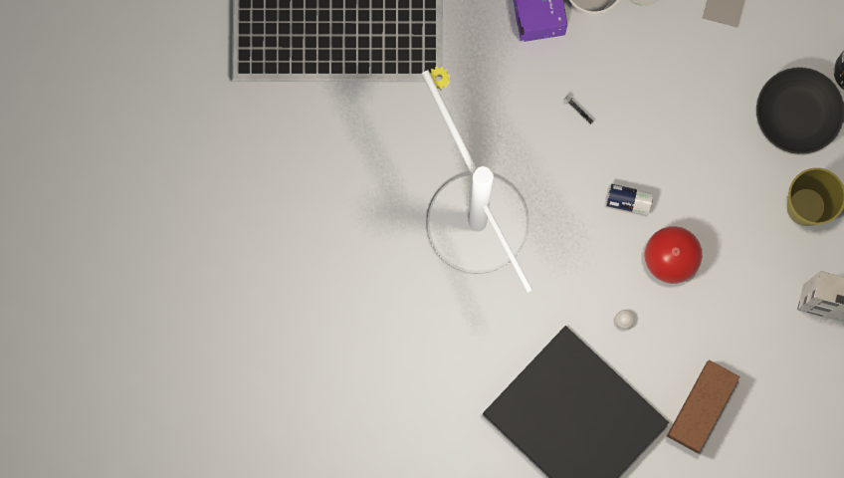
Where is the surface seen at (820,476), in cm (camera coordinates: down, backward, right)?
(33.3, -363.3, 56.0)

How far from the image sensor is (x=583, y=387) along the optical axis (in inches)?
142.75

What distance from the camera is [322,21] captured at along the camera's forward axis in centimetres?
370.6

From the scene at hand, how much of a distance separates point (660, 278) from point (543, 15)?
1.327ft

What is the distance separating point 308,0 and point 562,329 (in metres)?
0.60

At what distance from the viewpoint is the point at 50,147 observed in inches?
145.69

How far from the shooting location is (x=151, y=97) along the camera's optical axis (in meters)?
3.71

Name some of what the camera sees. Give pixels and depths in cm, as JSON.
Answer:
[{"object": "battery", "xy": [629, 199], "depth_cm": 365.2}, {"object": "ball", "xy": [624, 319], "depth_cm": 363.5}]

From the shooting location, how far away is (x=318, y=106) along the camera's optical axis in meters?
3.71

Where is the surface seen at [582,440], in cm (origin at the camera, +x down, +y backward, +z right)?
(28.2, -361.6, 22.5)

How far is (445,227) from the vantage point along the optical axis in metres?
3.67

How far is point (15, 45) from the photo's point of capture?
372.0 cm

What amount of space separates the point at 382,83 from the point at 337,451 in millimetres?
530

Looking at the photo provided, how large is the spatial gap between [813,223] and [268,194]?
0.77 m

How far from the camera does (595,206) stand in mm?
3684
